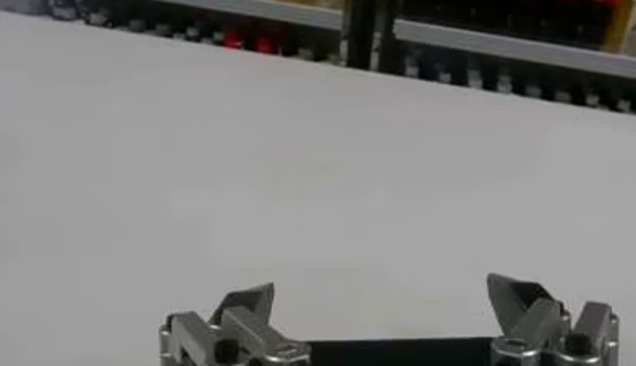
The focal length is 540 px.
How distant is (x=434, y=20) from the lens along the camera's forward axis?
1086 mm

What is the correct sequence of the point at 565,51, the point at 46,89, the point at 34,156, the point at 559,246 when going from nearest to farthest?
the point at 559,246, the point at 34,156, the point at 46,89, the point at 565,51

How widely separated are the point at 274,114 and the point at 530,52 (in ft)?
2.374

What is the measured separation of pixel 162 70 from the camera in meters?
0.600

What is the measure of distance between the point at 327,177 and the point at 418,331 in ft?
0.555

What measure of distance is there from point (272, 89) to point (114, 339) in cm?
33.8

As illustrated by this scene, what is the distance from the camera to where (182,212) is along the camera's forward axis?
1.301ft

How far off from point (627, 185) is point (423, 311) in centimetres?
27.4

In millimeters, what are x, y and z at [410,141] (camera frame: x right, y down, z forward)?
(89, -40, 509)

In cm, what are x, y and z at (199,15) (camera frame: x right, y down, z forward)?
(-30.1, -43.3, 141.4)

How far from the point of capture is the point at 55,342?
298 millimetres

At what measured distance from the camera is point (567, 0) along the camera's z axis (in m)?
1.006

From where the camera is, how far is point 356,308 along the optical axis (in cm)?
32.8

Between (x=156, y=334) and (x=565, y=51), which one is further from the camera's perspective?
(x=565, y=51)

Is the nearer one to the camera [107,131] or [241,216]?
[241,216]

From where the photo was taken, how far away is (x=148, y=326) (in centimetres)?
31.0

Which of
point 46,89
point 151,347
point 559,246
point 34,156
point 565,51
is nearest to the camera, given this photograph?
point 151,347

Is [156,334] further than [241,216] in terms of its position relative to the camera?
No

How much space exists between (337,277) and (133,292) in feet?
0.405

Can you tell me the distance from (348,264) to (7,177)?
0.262m

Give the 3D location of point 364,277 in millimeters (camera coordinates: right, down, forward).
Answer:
(31, 62, 352)

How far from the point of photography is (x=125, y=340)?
30.1 cm

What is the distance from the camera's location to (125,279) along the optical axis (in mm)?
339
